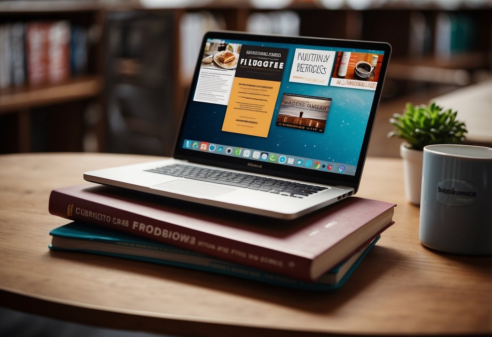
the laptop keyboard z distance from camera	0.969 metres
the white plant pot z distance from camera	1.076 metres
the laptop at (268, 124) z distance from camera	1.018 metres
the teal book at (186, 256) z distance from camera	0.841 metres
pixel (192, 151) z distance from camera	1.070 metres
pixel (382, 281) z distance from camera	0.824 metres
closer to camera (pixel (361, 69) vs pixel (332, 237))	pixel (332, 237)
